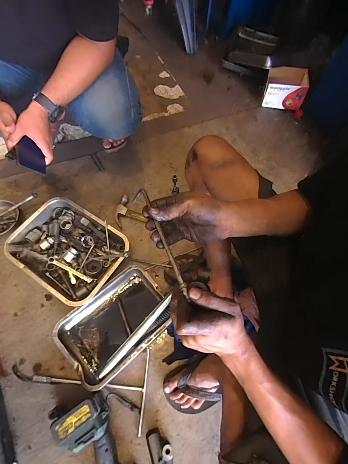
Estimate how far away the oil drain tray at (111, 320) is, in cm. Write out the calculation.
Opposite edges: (77, 374), (170, 293)
Real size ≈ 36.6 cm
Size in the image = √((170 − 77)² + (374 − 293)²) = 123 px
Focal length ≈ 230 px
Distance from the camera = focal length × real size / size in the image = 230 × 36.6 / 123 = 68.4 cm
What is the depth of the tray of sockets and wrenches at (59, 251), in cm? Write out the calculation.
Opposite edges: (28, 217), (107, 280)
Real size ≈ 33.9 cm
Size in the image = √((107 − 28)² + (280 − 217)²) = 101 px
Distance from the camera = focal length × real size / size in the image = 230 × 33.9 / 101 = 77.2 cm
